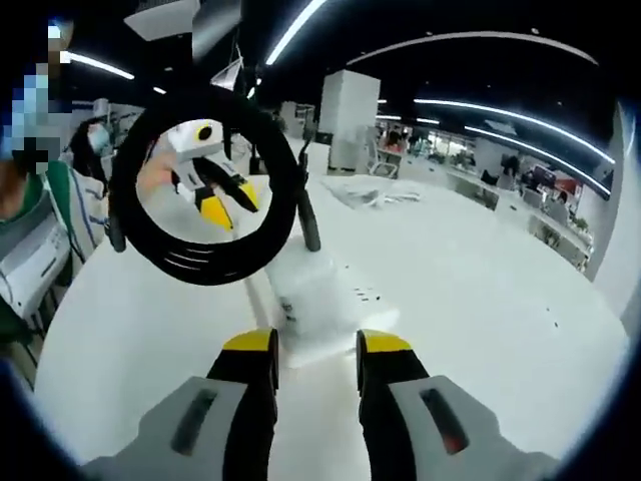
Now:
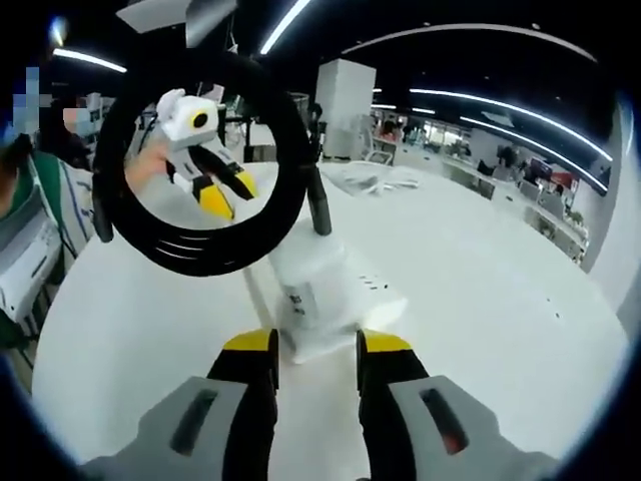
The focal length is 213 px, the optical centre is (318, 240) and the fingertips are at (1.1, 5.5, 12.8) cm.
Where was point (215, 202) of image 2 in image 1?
[216, 213]
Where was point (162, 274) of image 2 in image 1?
[168, 281]
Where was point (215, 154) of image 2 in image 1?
[220, 166]
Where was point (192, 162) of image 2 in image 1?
[196, 174]
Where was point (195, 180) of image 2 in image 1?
[197, 191]
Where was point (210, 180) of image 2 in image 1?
[212, 192]
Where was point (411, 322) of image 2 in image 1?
[404, 330]
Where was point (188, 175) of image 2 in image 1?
[191, 186]
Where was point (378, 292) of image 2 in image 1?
[369, 303]
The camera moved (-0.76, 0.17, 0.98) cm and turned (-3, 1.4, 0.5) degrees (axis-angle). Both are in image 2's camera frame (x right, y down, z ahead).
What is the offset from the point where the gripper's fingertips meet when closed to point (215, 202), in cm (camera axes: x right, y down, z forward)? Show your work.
Same point in image 1: (216, 213)
Lens distortion: small
With the camera's turn undone = (216, 213) rotated by (3, -1.4, -0.5) degrees = (208, 202)
Disparity in x = 208 - 215 = -7 px, too small to triangulate
Estimated depth ≈ 22.4 cm
Right of the camera ≈ -12.0 cm
Down from the camera ≈ -4.4 cm
From the fingertips = (right, down, depth) - fingertips = (-12.0, -4.4, 22.4) - (1.1, 5.5, 12.8) = (-13.1, -9.9, 9.6) cm
Would the fingertips close on that exact spot? no
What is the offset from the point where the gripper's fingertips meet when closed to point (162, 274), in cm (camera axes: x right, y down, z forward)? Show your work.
Same point in image 1: (168, 281)
Lens distortion: too large to triangulate
Estimated depth ≈ 16.6 cm
Right of the camera ≈ -15.4 cm
Down from the camera ≈ 3.3 cm
From the fingertips = (right, down, depth) - fingertips = (-15.4, 3.3, 16.6) - (1.1, 5.5, 12.8) = (-16.5, -2.2, 3.8) cm
Would the fingertips close on that exact spot? no
